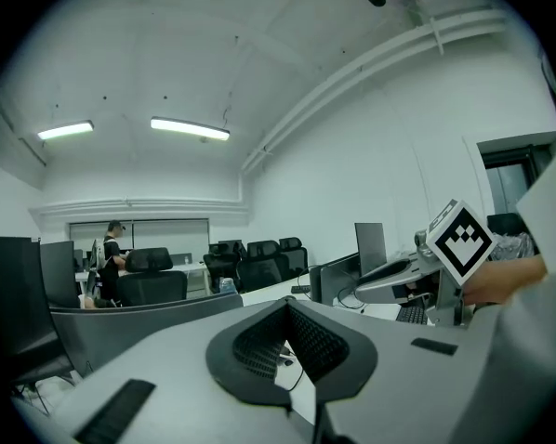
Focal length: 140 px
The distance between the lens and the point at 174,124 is 1.51 metres.
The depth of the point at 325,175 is 1.86 metres.
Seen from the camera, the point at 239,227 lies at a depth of 3.70 metres.
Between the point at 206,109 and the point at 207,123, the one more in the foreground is the point at 206,109.
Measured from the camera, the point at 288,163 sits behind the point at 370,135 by 1.23 metres.
